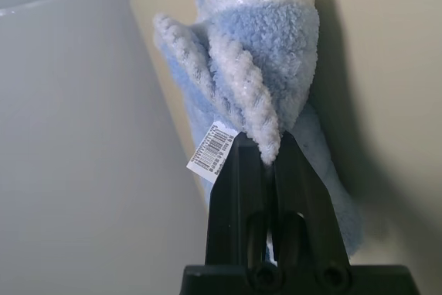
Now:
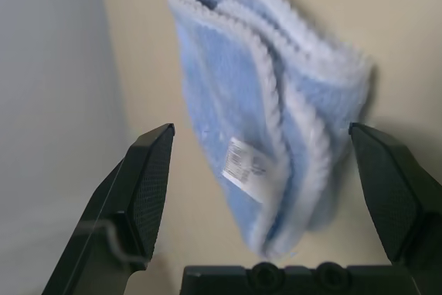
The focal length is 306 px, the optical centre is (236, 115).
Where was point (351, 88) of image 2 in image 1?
moved
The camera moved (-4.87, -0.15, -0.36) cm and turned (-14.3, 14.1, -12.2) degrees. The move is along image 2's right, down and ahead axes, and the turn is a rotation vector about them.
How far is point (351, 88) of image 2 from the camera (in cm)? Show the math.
Match in image 1: it moved, so can't triangulate
Estimated depth: about 12.6 cm
